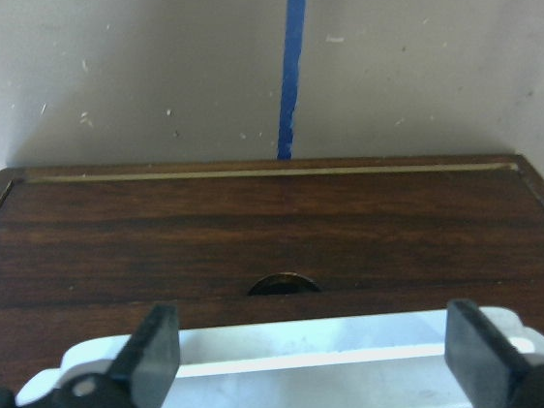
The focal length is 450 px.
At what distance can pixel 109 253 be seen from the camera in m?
0.24

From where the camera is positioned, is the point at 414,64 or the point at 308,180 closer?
the point at 414,64

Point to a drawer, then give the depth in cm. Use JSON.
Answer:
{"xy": [270, 235], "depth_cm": 25.4}

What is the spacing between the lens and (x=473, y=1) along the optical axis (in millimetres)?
240

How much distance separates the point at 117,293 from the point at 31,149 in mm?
127

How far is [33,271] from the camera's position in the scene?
0.23 metres

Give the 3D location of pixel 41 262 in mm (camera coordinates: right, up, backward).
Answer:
(-120, -30, -237)

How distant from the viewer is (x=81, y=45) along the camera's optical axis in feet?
0.80

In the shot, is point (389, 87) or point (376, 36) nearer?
point (376, 36)

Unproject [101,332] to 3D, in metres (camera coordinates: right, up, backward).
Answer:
(-0.077, -0.058, -0.207)

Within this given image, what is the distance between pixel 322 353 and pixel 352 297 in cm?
5.6

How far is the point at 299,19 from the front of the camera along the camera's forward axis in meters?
0.24

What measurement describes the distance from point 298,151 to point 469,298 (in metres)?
0.14

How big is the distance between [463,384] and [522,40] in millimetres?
213

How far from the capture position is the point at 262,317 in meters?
0.20

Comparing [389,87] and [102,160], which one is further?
[102,160]

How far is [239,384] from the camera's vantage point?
0.566 feet

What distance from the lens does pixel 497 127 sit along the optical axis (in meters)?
0.30
